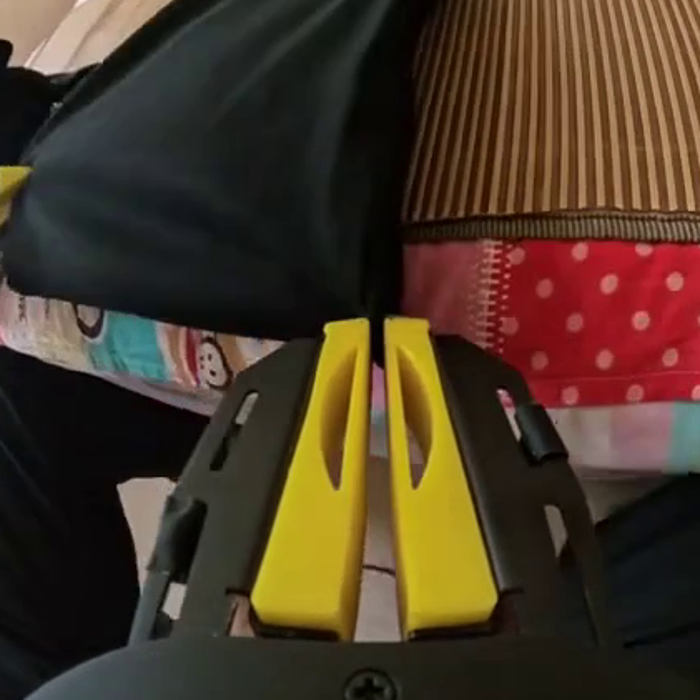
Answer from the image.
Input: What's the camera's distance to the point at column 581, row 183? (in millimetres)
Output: 221 mm.
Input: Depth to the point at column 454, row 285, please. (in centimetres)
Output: 24.6 cm.
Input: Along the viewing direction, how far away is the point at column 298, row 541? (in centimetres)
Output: 6.9 cm.
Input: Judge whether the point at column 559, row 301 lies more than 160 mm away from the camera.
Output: Yes.
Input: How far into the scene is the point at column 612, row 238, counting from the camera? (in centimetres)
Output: 20.6 cm.
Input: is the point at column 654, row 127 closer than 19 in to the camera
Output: Yes.
